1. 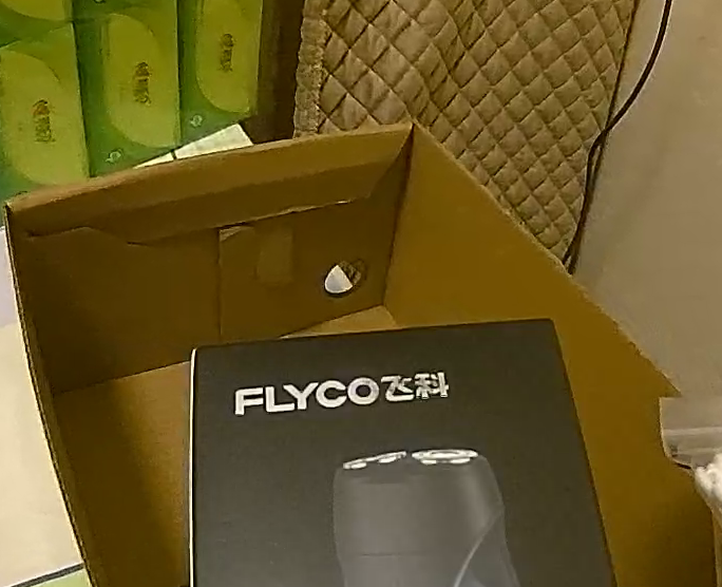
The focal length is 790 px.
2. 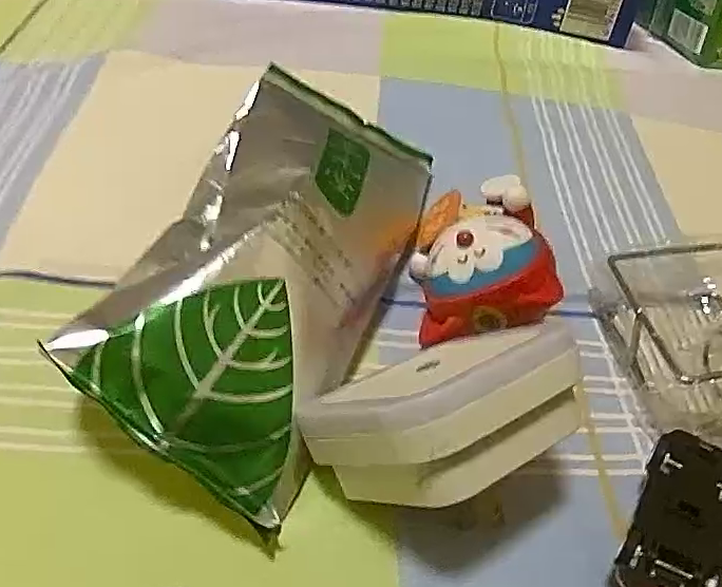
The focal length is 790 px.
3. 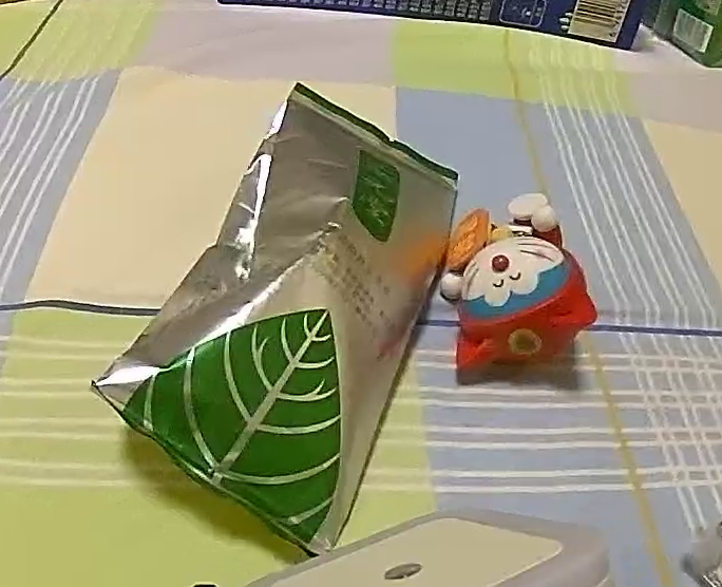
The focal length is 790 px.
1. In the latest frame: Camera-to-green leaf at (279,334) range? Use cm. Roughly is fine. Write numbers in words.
twenty-three centimetres
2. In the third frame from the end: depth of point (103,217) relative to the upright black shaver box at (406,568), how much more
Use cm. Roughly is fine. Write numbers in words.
twenty-two centimetres
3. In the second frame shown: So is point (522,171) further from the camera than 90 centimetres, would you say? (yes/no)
no
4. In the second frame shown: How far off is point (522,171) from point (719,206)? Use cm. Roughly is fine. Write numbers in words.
eleven centimetres
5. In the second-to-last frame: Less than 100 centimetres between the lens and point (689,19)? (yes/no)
yes
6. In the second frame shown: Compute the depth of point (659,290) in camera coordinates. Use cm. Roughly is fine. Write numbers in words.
twenty-eight centimetres
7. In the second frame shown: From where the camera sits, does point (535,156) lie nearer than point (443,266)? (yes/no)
no
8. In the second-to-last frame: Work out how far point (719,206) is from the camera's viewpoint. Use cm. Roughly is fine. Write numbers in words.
thirty-eight centimetres
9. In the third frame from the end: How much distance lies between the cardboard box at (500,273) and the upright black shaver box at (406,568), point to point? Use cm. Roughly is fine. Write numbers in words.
twenty-five centimetres
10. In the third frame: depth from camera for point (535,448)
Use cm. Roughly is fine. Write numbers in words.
twenty-six centimetres
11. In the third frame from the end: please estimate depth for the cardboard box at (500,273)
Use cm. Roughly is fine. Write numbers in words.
thirty-seven centimetres
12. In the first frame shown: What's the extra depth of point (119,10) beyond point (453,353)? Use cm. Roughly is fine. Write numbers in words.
thirty-four centimetres
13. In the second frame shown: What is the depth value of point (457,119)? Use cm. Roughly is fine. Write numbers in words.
forty centimetres
